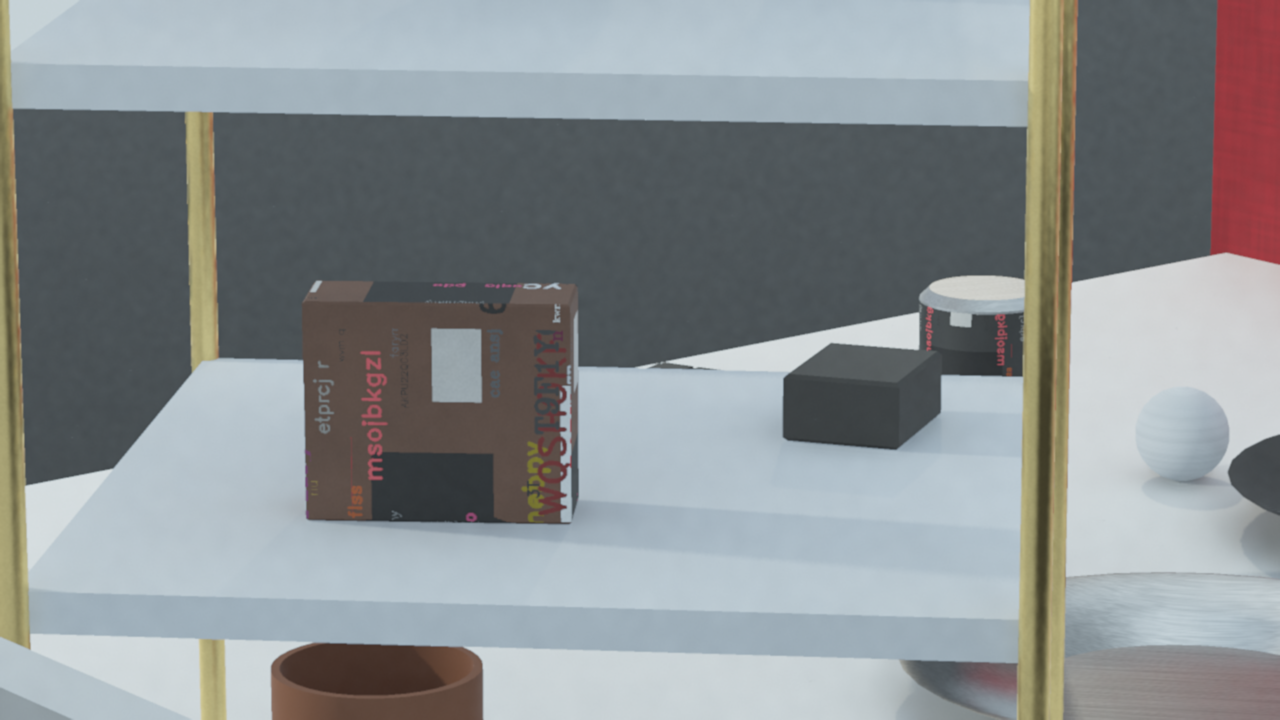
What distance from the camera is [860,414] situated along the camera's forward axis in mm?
1550

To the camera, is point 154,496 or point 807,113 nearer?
point 807,113

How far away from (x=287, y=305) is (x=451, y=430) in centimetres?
406.2

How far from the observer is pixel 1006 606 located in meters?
1.38

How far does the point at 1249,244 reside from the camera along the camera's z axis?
261.8 cm

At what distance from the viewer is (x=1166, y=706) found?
182.5 centimetres

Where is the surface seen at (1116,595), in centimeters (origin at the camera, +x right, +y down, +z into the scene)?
(19.3, 9.6, 193.1)

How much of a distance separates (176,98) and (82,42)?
51mm

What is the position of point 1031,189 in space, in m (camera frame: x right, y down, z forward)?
(0.110, -0.048, 1.331)

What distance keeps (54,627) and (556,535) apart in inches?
6.24

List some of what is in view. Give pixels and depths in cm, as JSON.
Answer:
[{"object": "box", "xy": [441, 402], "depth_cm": 145.6}, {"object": "block", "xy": [862, 396], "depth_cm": 154.8}]

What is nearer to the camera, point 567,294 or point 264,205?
point 567,294

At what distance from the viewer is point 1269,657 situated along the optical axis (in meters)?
1.89

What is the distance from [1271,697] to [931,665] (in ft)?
0.43

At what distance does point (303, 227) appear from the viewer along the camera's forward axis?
5.92 m

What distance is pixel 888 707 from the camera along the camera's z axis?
183.8 cm

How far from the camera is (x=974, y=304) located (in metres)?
1.92

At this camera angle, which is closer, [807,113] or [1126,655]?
[807,113]
